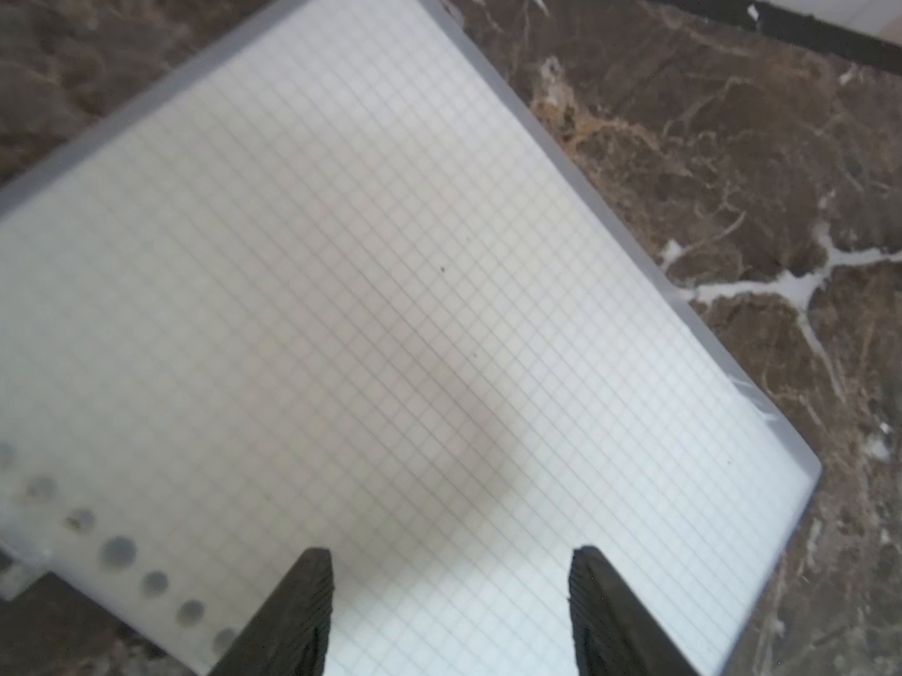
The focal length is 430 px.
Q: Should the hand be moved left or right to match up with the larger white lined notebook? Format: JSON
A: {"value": "left"}
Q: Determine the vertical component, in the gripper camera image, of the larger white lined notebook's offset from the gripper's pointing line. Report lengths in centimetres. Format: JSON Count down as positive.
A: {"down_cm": -4.1}
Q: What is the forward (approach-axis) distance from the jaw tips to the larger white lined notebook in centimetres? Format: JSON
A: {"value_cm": 3.7}
